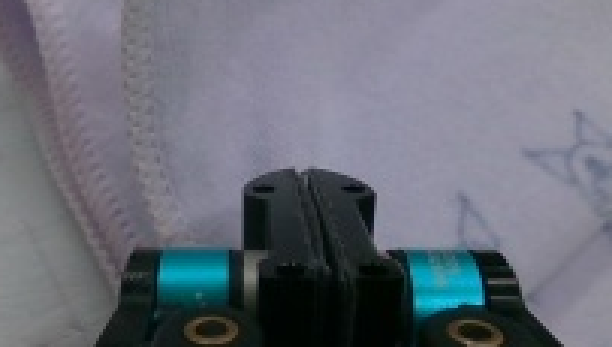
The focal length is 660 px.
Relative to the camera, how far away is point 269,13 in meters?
0.160

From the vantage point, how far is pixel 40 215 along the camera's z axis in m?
0.131

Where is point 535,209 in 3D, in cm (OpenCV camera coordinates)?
(5.4, 0.9, 16.2)

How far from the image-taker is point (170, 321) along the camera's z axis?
71 mm

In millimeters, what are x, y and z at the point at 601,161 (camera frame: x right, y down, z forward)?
(75, -3, 177)

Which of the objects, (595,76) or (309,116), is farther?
(595,76)

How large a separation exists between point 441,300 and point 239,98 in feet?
0.239

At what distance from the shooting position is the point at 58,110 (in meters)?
0.115

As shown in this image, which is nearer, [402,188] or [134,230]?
[134,230]

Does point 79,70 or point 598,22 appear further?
point 598,22

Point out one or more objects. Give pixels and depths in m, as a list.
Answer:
- cloth (507, 31): 0.195 m

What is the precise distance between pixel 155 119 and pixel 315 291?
0.168ft

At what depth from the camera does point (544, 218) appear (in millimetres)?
162

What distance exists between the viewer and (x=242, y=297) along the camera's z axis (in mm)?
82

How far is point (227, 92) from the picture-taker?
13.9 centimetres

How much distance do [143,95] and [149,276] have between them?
1.76 inches

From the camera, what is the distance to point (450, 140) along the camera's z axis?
16.8 cm

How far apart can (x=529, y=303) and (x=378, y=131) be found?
5.2 centimetres
